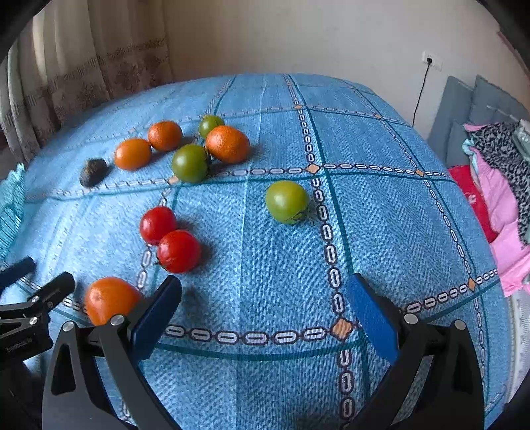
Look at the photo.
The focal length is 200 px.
In the real world, how wide is the paler green tomato at x=287, y=202, in millimetres? Tell me briefly.
=> 28 millimetres, roughly.
In this picture, how far from the camera is the paler green tomato at x=287, y=202, in millimetres? Tell me briefly.
=> 123 millimetres from the camera.
